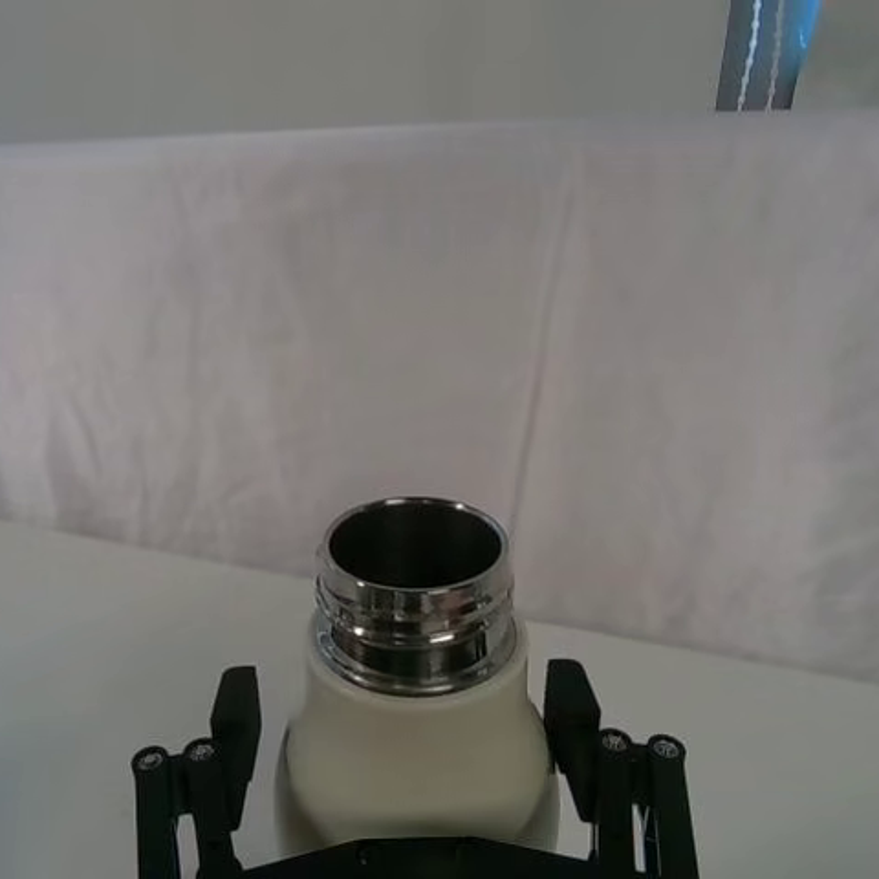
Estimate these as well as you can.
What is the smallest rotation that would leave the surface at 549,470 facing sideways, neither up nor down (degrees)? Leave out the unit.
1
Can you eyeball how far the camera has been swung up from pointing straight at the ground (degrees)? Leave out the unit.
67
